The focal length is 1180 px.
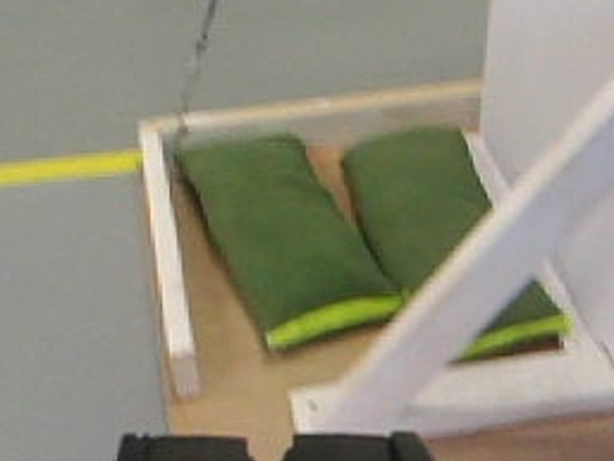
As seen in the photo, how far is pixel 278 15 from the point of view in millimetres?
2393

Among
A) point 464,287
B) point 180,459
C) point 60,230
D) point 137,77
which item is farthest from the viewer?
point 137,77

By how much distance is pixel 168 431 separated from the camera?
1.29 m

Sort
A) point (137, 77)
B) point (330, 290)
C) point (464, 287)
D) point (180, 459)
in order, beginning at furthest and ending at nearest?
1. point (137, 77)
2. point (330, 290)
3. point (464, 287)
4. point (180, 459)

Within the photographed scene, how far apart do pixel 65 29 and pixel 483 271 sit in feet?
4.40

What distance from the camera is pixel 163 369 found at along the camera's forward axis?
1577 mm

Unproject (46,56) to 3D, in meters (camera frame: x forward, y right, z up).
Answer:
(2.268, -0.504, 0.338)

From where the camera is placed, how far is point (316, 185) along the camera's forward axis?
1.76 m

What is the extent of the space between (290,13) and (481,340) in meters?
1.08

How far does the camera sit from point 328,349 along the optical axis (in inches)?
61.92

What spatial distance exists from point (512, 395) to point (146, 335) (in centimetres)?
50.3

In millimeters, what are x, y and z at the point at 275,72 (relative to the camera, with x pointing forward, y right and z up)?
(2220, -59, 297)

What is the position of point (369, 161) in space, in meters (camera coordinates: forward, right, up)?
(1.794, 0.094, 0.105)

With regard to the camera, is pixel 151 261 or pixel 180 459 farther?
pixel 151 261

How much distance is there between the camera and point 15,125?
207.7 centimetres

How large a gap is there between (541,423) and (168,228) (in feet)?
1.88

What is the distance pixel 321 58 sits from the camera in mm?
2257

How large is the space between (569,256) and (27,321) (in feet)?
2.45

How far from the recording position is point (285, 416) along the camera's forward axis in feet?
4.85

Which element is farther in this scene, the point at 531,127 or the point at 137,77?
the point at 137,77

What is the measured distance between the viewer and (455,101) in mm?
1925

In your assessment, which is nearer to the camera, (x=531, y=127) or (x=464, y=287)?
(x=464, y=287)

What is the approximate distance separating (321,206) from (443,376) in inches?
13.51
